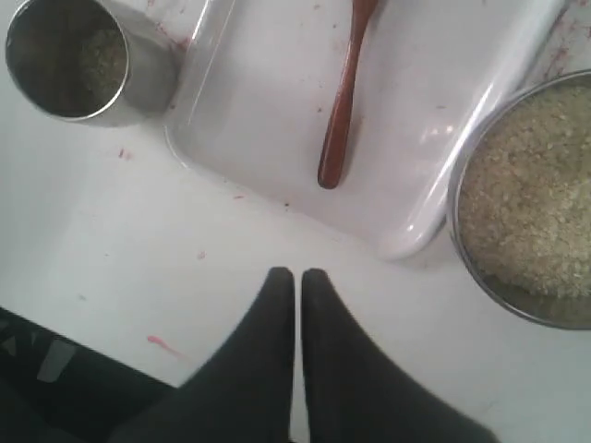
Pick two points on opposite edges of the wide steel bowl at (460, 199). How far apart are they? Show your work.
Physical size ≈ 12.1 cm
Edges: (521, 93), (521, 315)
Size in the image = 315 − 93 = 222 px
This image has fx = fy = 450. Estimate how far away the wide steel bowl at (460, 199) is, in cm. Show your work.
Depth = focal length × physical size / size in the image = 450 × 12.1 / 222 = 24.5 cm
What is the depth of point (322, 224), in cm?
31.2
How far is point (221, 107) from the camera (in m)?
0.310
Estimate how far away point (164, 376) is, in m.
0.336
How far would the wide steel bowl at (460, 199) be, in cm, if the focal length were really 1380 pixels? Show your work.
Depth = focal length × physical size / size in the image = 1380 × 12.1 / 222 = 75.2 cm
